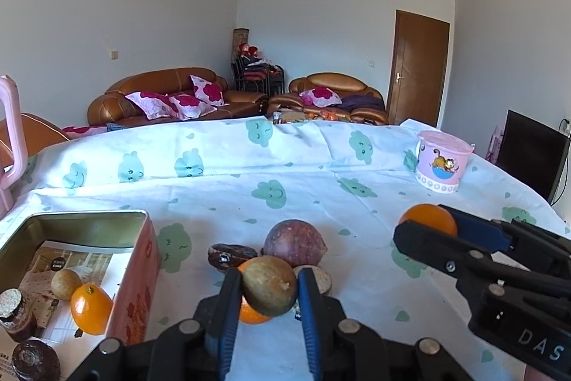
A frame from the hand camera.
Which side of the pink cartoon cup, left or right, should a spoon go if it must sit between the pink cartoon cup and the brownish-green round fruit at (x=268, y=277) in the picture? Left
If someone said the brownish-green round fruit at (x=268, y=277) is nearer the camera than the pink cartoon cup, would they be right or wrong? Right
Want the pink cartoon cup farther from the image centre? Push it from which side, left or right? Left
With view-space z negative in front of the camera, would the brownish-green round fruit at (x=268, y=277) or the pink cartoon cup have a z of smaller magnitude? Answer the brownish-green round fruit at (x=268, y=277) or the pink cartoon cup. The brownish-green round fruit
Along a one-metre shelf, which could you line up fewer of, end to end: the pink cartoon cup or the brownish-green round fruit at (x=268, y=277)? The pink cartoon cup
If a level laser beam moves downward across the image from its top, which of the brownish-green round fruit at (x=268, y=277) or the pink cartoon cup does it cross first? The pink cartoon cup
